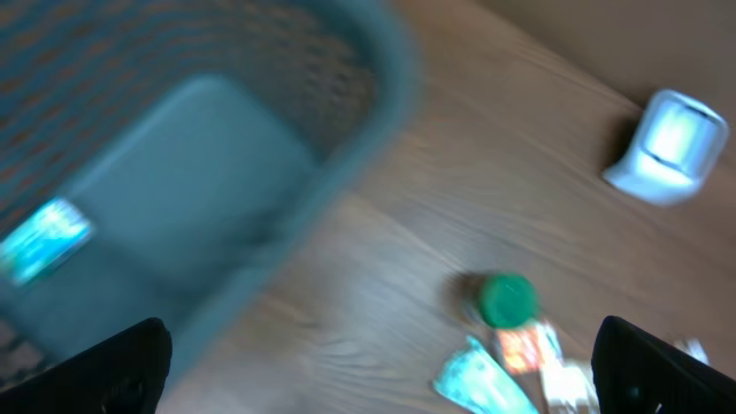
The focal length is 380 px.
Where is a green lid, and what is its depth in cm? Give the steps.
Pixel: (507, 298)
Edge pixels: (478, 301), (537, 301)
Apparent size = 537 - 478 = 59 px
Physical size: about 6.9 cm
Depth = focal length * physical size / apparent size = 380 * 6.9 / 59 = 44.4 cm
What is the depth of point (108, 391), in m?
0.070
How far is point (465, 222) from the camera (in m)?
0.517
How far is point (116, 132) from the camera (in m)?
0.435
